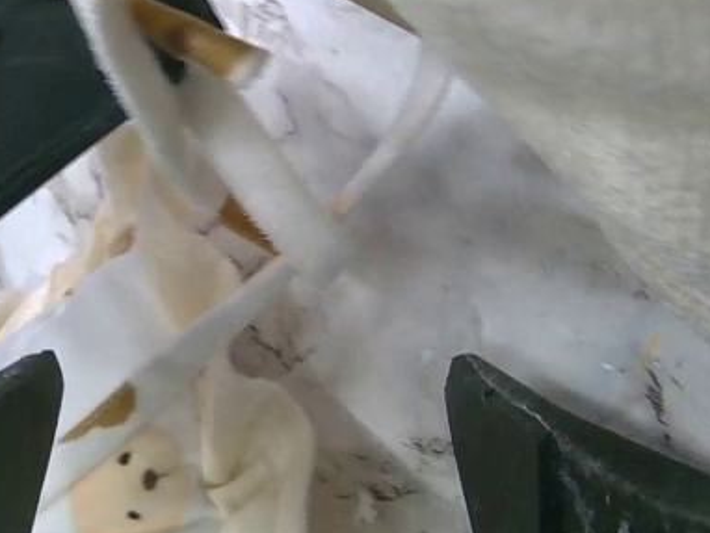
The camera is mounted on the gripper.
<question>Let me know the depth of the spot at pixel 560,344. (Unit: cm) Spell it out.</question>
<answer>Sixteen centimetres</answer>
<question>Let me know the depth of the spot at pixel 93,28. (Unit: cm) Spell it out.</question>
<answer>Nine centimetres</answer>
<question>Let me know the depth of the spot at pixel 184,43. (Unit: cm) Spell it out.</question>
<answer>Twelve centimetres</answer>
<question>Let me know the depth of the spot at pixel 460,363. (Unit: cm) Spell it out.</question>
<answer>Fourteen centimetres</answer>
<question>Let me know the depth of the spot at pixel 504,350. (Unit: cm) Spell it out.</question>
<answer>Seventeen centimetres</answer>
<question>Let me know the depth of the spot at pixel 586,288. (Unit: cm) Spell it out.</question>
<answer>Sixteen centimetres</answer>
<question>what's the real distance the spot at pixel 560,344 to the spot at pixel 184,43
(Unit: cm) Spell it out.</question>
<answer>Ten centimetres</answer>
